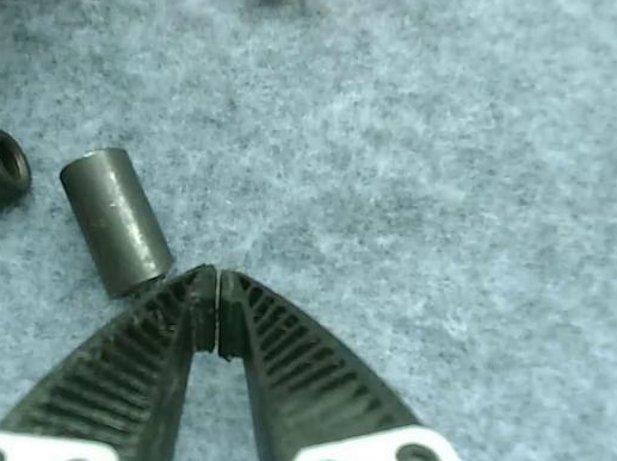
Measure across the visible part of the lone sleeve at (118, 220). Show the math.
Real span ≈ 1.8 cm
Endpoints: (82, 235), (151, 207)
Span in pixels = √((151 - 82)² + (235 - 207)²) = 74 px
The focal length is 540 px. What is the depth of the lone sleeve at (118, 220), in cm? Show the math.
Depth = focal length × real span / span in pixels = 540 × 1.8 / 74 = 13.1 cm
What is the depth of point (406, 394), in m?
0.129
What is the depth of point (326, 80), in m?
0.142
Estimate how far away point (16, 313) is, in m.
0.141
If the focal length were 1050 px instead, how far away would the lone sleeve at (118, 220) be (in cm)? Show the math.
Depth = focal length × real span / span in pixels = 1050 × 1.8 / 74 = 25.5 cm
